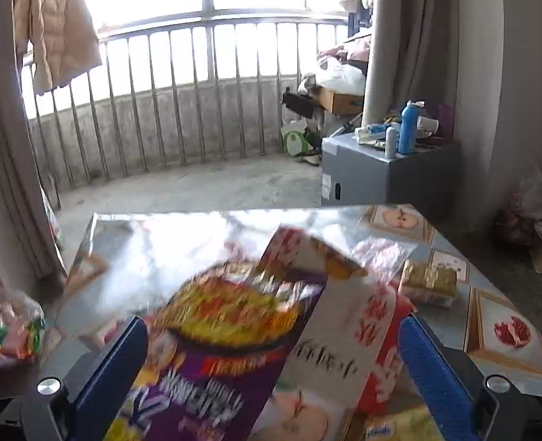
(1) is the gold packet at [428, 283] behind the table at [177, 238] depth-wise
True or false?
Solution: False.
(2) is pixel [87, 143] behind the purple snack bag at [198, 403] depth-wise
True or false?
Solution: True.
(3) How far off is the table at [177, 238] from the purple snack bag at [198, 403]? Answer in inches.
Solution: 14.6 inches.
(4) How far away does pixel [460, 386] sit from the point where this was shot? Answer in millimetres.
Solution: 66 millimetres.
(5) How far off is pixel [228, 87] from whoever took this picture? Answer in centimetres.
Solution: 216.9 centimetres.
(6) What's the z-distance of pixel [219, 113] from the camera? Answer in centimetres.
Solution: 223.5 centimetres.
